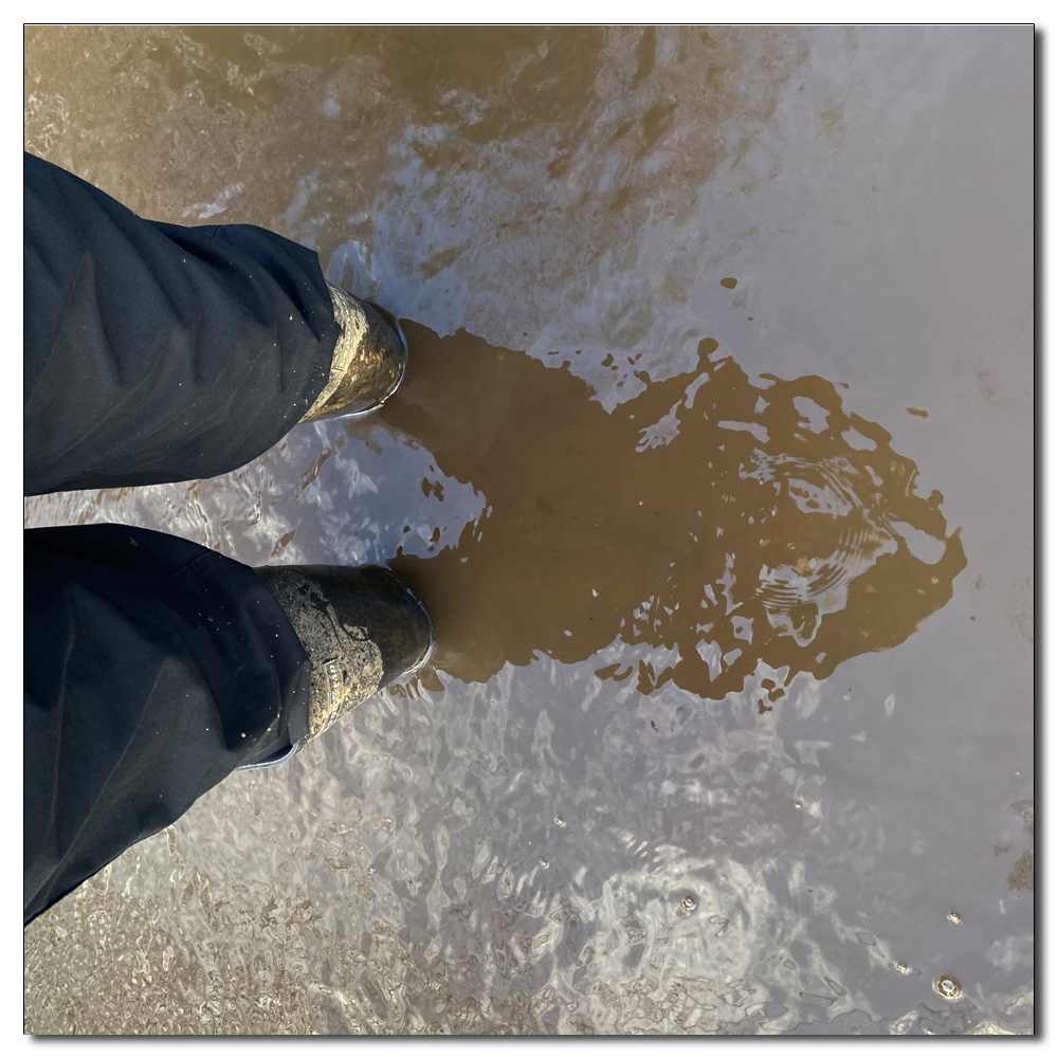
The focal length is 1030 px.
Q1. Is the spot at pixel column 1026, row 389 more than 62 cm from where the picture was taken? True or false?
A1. true

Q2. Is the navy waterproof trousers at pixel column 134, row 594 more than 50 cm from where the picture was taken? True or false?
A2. true

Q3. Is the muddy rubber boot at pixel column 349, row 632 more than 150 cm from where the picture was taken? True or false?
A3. false

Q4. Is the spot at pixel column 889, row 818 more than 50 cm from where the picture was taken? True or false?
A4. true

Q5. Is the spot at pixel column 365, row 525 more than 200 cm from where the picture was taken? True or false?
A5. false

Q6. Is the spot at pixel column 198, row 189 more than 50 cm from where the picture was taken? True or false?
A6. true

